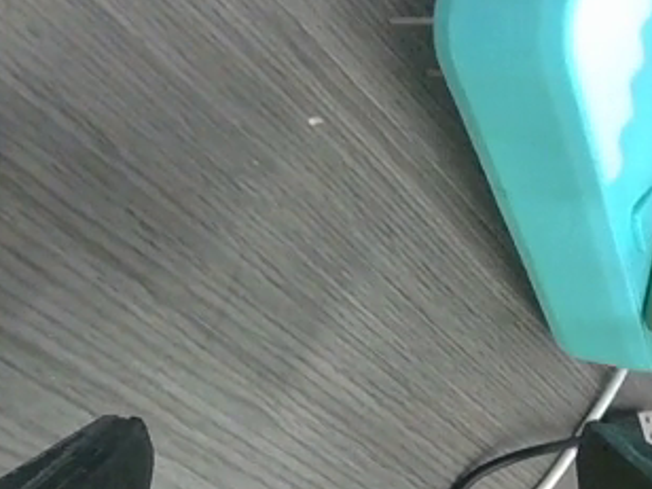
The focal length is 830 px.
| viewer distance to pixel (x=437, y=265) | 9.1 inches |
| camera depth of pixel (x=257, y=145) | 7.9 inches |
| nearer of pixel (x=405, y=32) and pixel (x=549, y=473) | pixel (x=405, y=32) |
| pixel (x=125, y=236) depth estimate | 7.3 inches |
